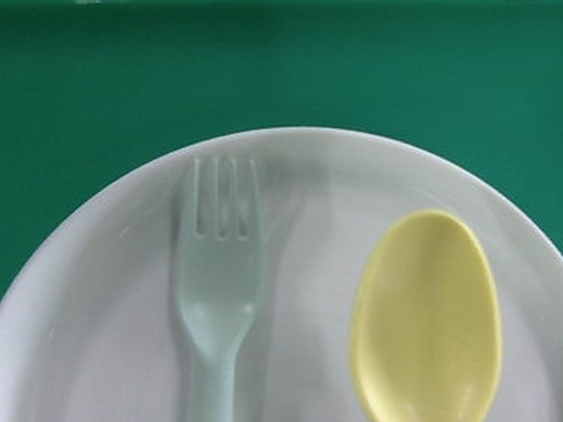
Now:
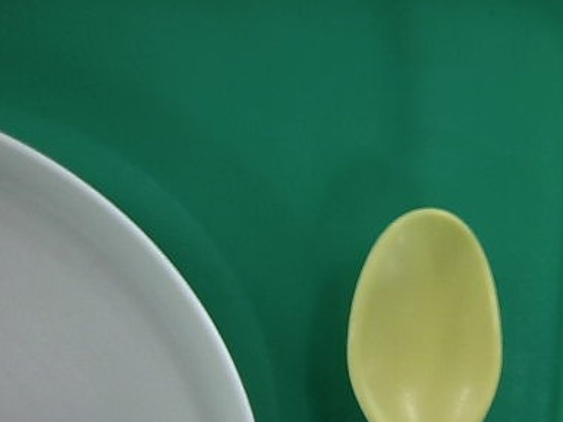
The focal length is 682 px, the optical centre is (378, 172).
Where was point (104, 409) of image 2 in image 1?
hidden
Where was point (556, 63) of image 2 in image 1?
out of view
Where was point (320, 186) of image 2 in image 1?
out of view
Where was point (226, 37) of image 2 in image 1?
[534, 75]
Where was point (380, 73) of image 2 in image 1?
out of view
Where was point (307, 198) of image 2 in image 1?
out of view
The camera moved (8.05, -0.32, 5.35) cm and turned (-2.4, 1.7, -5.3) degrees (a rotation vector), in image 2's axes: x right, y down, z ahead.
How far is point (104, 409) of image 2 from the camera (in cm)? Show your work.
Same point in image 1: hidden, so can't triangulate
Depth ≈ 15.3 cm
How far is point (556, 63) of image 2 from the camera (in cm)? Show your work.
Same point in image 1: out of view, so can't triangulate
Depth ≈ 16.8 cm
